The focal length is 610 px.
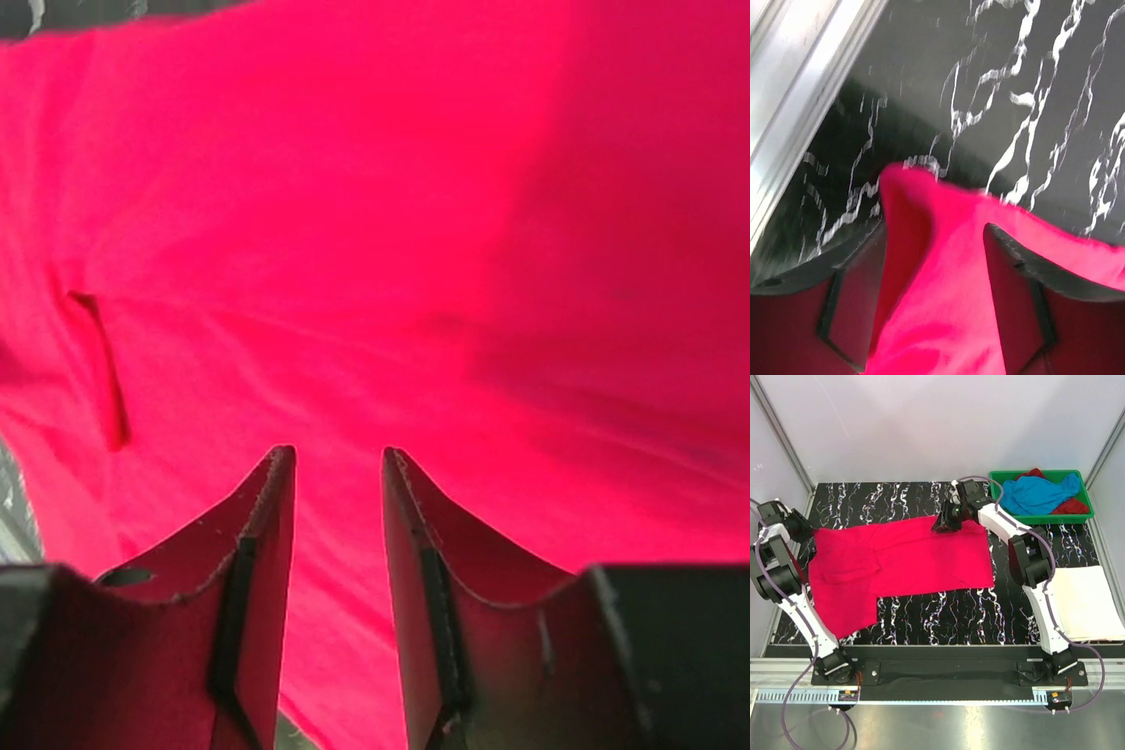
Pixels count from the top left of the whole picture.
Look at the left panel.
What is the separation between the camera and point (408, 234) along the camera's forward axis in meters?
0.168

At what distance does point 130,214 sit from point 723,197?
225mm

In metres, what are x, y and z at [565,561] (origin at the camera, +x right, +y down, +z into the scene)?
(0.053, 0.052, 0.172)

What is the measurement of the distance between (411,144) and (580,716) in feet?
0.481

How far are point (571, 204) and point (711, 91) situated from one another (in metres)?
0.033

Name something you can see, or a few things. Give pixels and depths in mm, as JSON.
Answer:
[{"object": "pink cloth", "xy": [386, 205], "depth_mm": 170}]

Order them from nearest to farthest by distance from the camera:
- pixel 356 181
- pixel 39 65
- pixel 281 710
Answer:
pixel 356 181 → pixel 39 65 → pixel 281 710

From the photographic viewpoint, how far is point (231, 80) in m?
0.196

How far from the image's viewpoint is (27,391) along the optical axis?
40.5 centimetres

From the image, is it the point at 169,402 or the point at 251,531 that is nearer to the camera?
the point at 251,531

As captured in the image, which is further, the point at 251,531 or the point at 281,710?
the point at 281,710

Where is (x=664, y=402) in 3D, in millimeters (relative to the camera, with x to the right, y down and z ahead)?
(65, 6, 140)

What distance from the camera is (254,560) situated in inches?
3.19

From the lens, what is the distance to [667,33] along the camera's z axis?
0.382 feet

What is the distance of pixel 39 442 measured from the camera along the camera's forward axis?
0.447m

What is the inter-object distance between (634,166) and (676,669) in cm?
12.0

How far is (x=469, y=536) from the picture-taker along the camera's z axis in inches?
3.57

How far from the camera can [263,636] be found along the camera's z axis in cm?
8.8
